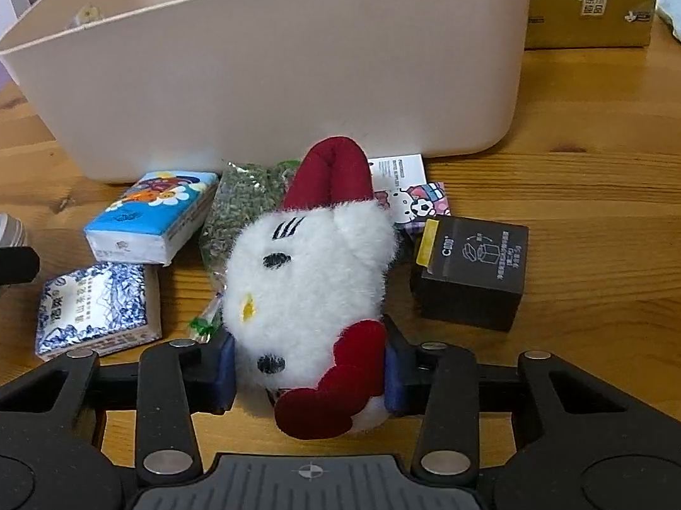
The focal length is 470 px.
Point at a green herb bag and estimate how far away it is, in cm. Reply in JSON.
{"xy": [245, 203], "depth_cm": 21.0}
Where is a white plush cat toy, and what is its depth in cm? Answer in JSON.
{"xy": [307, 277], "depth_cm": 11.7}
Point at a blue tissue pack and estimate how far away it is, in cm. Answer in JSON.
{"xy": [153, 218], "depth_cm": 20.5}
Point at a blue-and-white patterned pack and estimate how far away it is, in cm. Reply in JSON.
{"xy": [100, 310], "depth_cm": 19.8}
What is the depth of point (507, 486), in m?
0.050
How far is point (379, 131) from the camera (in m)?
0.222
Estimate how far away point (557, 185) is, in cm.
22.0
